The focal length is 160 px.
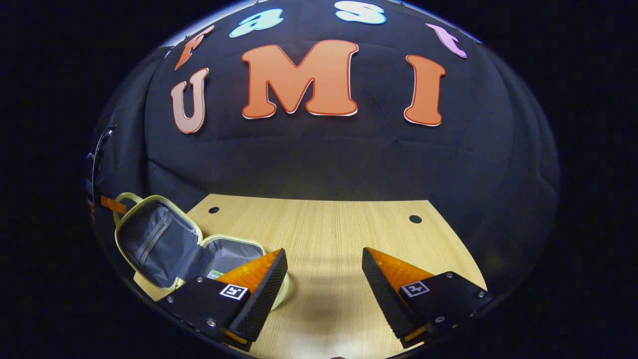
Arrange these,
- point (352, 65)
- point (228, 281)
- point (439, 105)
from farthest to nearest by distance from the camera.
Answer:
point (439, 105)
point (352, 65)
point (228, 281)

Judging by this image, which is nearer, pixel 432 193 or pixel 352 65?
pixel 352 65

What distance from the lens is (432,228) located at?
47.2 cm

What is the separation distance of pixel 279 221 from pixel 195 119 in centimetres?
55.9

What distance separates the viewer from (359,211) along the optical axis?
23.49 inches

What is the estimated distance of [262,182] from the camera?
611 millimetres

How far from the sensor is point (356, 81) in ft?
1.177

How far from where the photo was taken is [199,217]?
1.735 ft

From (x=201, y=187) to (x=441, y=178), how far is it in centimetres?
113.1

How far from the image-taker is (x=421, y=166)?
1.719 ft

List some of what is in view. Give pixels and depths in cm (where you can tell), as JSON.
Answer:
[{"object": "table", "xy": [339, 234], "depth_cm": 49.0}, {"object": "raised lid", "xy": [154, 242]}]

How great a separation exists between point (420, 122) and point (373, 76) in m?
0.233

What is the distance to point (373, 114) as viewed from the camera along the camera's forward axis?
1.393 ft

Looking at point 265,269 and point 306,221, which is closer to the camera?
point 265,269

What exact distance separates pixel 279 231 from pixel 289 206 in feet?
0.505

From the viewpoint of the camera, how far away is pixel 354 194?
2.064 ft

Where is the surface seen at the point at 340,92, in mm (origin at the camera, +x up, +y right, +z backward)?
(296, 58, -386)

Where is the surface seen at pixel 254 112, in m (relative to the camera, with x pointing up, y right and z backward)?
(0.257, -0.208, -0.430)
